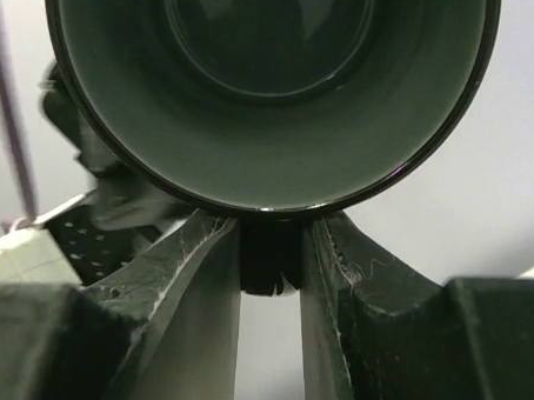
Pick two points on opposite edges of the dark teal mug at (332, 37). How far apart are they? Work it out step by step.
Actual size ≈ 8.9 cm
Endpoints: (52, 37), (493, 37)
Size in pixels = 493 − 52 = 441 px
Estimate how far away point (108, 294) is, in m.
0.073
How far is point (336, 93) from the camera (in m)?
0.138
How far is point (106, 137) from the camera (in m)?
0.108
